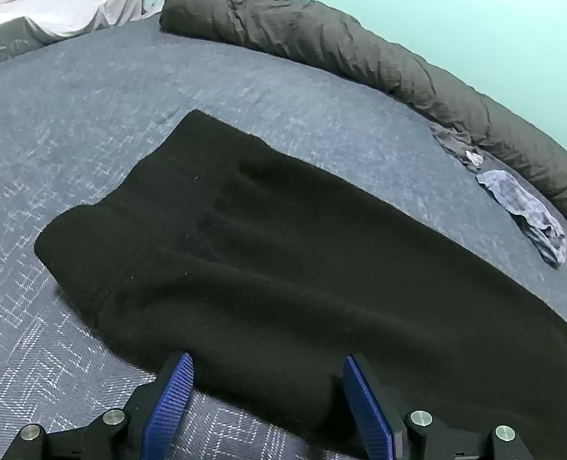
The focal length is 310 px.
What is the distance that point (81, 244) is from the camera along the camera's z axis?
131 mm

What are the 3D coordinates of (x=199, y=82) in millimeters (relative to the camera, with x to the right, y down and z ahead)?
(-128, -238, 441)

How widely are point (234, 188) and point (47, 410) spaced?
0.174m

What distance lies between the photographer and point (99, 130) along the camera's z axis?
0.870 feet

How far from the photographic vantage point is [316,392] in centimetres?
13.0

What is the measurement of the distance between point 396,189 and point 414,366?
24.9 cm

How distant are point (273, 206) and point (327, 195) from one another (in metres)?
0.041

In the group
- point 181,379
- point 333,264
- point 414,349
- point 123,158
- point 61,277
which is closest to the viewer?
point 181,379

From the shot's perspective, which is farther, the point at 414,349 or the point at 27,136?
the point at 27,136

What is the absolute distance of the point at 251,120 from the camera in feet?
1.244

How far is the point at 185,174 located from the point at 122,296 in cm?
9.8

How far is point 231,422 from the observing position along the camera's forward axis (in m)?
0.128

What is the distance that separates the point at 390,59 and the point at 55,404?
89.3cm

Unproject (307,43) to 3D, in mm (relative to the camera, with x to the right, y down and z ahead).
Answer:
(64, -474, 681)

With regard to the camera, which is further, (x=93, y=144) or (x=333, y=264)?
(x=93, y=144)

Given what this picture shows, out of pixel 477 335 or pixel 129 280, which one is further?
pixel 477 335

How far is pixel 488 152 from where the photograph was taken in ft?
2.557

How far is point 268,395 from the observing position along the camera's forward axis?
127 mm

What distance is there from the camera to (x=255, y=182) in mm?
218

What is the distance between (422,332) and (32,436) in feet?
0.697

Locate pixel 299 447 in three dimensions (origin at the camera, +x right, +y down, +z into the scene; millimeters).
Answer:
(10, 110, 130)

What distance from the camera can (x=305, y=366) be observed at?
141 mm

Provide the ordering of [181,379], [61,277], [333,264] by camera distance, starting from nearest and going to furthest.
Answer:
[181,379]
[61,277]
[333,264]
